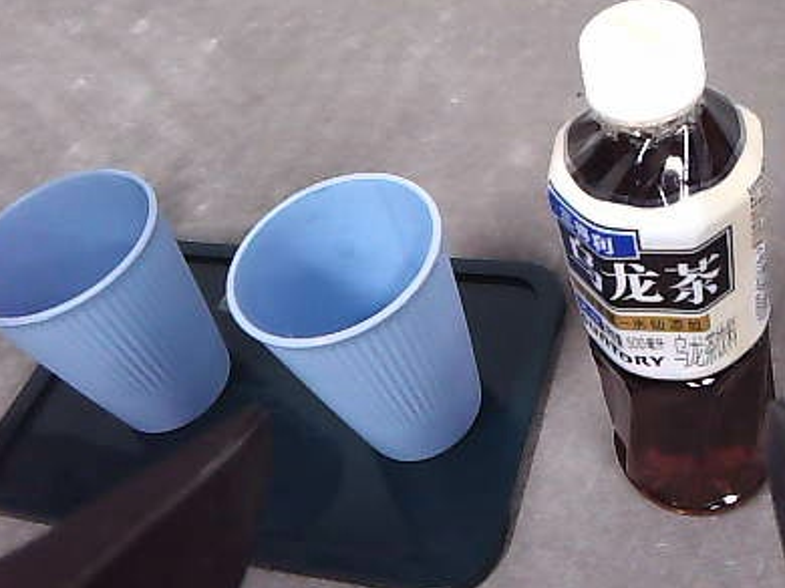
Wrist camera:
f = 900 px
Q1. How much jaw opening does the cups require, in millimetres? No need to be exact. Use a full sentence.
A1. Width-wise, the cups comes in at 76 millimeters.

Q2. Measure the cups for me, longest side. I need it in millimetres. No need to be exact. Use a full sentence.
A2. The longest measurement of the cups is around 121 millimeters.

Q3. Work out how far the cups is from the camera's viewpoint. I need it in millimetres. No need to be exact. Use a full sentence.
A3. In this image, the depth of the cups is roughly 347 millimeters.

